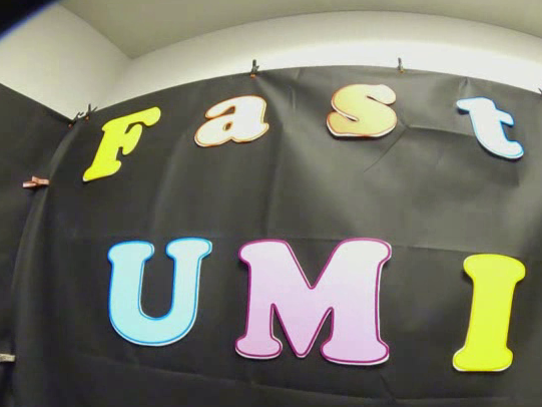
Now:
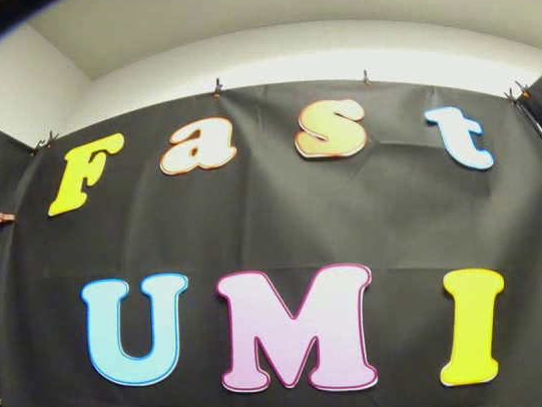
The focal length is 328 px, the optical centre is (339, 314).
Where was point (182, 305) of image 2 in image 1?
[204, 269]
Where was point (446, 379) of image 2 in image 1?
[458, 363]
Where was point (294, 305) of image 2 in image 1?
[312, 275]
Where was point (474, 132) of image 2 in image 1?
[505, 123]
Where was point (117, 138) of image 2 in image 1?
[154, 112]
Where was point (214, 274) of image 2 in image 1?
[238, 241]
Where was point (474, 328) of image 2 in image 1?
[491, 314]
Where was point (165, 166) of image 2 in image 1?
[199, 139]
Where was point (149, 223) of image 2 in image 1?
[180, 190]
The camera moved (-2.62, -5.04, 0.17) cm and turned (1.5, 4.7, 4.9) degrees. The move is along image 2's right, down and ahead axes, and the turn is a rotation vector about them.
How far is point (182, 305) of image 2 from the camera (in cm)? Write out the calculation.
Same point in image 1: (204, 269)
Lens distortion: too large to triangulate
Depth by eye ~ 74.0 cm
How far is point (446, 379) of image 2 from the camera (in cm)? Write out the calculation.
Same point in image 1: (458, 363)
Lens distortion: too large to triangulate
Depth by eye ~ 75.0 cm
